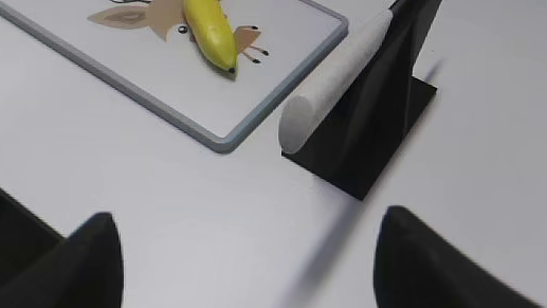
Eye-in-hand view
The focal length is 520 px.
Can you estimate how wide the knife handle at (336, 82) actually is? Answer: 2.2 cm.
